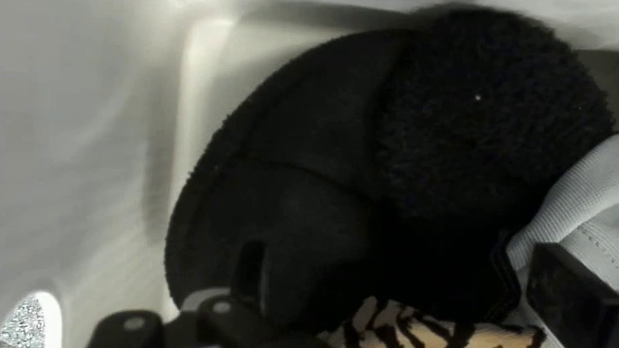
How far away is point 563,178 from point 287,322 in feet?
0.333

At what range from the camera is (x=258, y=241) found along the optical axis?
150 millimetres

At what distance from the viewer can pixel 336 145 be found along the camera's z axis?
154 mm

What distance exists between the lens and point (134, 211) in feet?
0.563

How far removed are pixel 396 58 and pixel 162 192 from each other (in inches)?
4.02

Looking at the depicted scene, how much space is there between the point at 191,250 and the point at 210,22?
9.2 cm

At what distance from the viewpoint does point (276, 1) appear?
0.542ft

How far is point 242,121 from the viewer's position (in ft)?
0.511

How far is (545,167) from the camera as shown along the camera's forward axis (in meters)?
0.162

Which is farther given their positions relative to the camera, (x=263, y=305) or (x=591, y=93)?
(x=591, y=93)

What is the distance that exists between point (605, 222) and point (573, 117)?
35 millimetres

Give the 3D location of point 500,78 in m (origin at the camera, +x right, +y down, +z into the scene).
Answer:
(0.060, -0.030, 0.157)

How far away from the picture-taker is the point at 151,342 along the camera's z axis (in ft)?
0.332

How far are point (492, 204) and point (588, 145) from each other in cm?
3.8

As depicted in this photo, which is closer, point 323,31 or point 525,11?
point 525,11

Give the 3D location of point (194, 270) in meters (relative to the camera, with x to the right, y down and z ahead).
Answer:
(-0.036, 0.030, 0.152)

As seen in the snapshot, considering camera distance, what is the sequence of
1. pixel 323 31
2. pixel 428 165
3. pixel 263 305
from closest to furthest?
pixel 263 305 → pixel 428 165 → pixel 323 31

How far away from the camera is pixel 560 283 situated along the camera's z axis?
140mm

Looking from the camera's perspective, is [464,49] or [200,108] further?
[200,108]

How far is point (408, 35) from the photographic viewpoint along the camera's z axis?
0.161m

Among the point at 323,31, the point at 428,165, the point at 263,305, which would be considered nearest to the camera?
the point at 263,305

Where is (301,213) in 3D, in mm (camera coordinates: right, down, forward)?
(-2, 12, 153)

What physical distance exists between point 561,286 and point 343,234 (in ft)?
0.213
